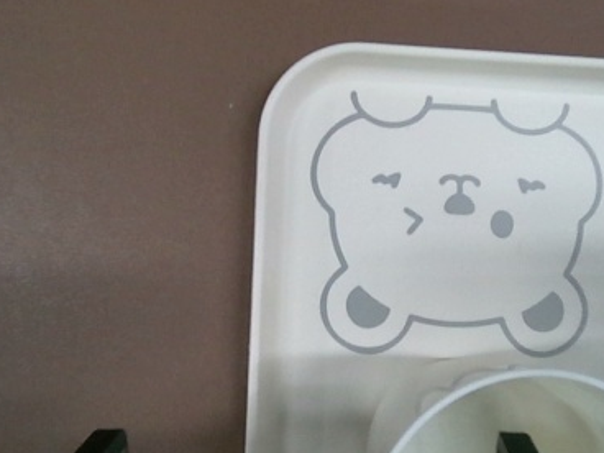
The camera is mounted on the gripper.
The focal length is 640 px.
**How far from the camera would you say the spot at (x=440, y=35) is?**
That's 22.7 centimeters.

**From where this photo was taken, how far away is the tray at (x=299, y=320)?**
Somewhere near 21.8 centimeters.

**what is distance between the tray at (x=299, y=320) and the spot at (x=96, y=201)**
They're about 8.1 centimeters apart.

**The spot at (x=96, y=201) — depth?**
Estimated at 22.4 centimeters.

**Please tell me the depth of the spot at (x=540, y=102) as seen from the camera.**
It's 22.2 centimeters away.

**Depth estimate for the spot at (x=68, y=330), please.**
22.1 centimeters from the camera.

